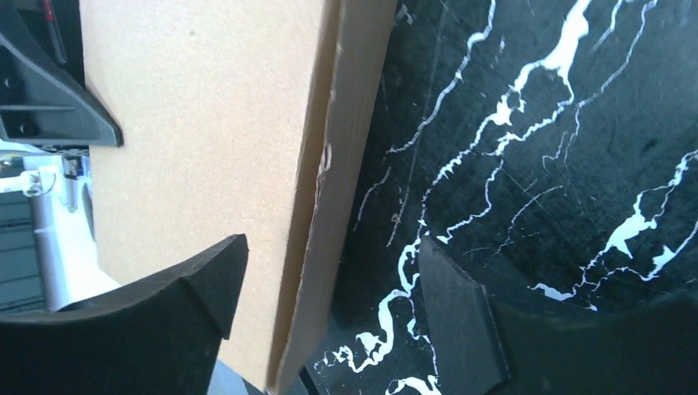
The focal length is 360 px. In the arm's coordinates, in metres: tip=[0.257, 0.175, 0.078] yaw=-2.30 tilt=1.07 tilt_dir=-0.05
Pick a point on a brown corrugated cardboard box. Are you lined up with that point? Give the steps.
Brown corrugated cardboard box: at (234, 82)
Where the gripper would land if lowered straight down: (424, 223)
Offset right in the image: about -0.051 m
Offset up in the image: about 0.071 m
Image right, in the arm's axes = (cos(yaw), sin(yaw)) = (cos(-2.30), sin(-2.30)) = (-0.666, -0.746)
Image up, in the arm's axes = (-sin(yaw), cos(yaw)) = (0.746, -0.666)
Move = offset right * image right + offset up * image up = -0.051 * (-0.666, -0.746) + 0.071 * (0.746, -0.666) = (0.087, -0.009) m
Goal = tip + move = (0.257, 0.175) + (0.087, -0.009) = (0.344, 0.166) m
Distance to move = sqrt(0.087^2 + (-0.009)^2) = 0.087 m
Lined up (within 0.02 m)? 0.087 >= 0.02, so no
